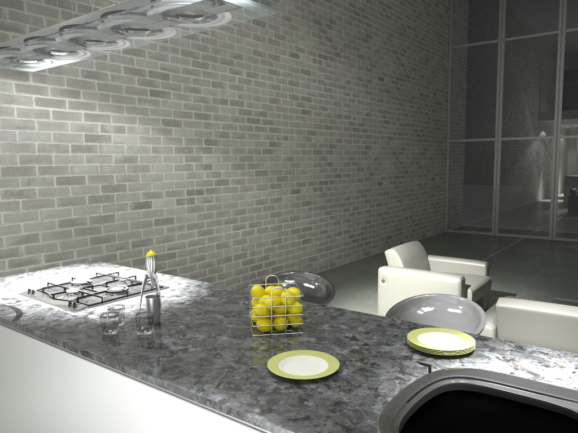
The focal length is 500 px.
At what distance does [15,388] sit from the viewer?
2023 mm

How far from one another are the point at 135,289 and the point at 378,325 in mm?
1216

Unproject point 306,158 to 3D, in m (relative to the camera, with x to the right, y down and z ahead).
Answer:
(0.23, -0.79, 6.76)

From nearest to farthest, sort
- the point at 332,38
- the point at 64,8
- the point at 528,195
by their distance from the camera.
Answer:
the point at 64,8 < the point at 332,38 < the point at 528,195

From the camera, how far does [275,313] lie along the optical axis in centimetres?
188

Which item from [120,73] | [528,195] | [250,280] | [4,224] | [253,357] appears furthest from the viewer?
[528,195]

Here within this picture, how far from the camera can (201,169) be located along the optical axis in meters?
5.26

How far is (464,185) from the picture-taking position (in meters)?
10.8

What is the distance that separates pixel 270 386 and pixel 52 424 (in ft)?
3.28

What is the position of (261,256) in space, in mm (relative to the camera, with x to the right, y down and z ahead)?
(-335, 487, 6128)

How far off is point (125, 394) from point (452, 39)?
10855mm

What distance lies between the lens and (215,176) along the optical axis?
542cm

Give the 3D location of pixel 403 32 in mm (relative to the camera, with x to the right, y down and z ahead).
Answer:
(2040, -3280, 8935)

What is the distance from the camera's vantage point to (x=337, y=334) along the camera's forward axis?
1798 mm

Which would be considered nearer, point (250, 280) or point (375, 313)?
point (375, 313)

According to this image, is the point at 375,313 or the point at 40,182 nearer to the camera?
the point at 40,182

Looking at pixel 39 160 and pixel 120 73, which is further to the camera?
pixel 120 73

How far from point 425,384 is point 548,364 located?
16.9 inches

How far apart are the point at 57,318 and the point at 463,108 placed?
10193mm

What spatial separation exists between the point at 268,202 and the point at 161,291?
380 cm

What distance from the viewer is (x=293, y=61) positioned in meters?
6.41

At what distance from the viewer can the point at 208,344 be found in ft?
5.60

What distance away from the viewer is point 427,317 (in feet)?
8.12
